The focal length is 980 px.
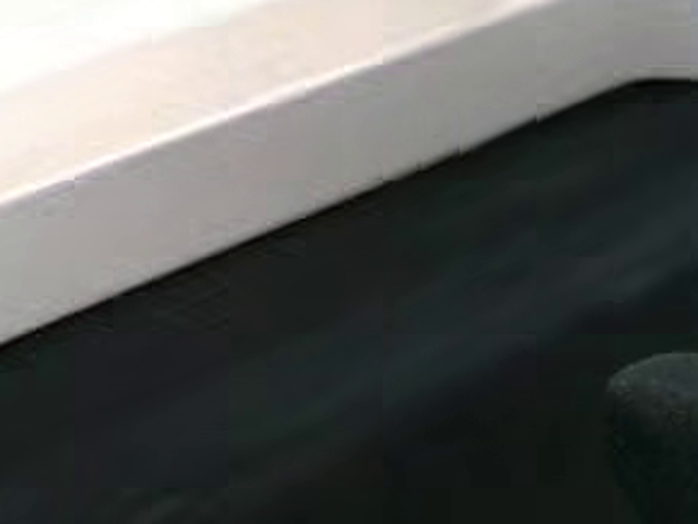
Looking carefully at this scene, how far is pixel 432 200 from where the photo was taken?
0.814ft

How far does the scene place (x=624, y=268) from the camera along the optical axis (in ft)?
0.745

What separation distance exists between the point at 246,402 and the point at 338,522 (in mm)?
30

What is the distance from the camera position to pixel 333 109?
0.772 ft

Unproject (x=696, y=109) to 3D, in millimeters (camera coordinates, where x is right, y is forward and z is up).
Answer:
(91, 272, 40)

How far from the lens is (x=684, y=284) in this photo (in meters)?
0.230

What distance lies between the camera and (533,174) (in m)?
0.254

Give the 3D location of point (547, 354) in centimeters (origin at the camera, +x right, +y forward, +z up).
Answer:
(4.2, 21.4, -2.0)

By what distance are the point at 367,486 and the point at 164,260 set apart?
0.072m

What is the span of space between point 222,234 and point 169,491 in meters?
0.069

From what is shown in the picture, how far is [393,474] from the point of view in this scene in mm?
200

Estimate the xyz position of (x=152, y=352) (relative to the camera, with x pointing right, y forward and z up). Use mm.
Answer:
(-43, 214, -20)

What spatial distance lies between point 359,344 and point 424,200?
5.1 centimetres

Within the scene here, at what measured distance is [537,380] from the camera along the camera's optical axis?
214 millimetres

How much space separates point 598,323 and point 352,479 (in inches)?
2.58

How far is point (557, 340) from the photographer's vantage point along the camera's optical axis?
0.707 feet

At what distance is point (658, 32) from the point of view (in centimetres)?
27.8
